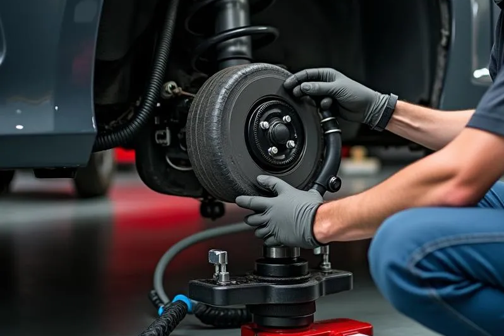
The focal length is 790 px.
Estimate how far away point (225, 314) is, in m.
1.777
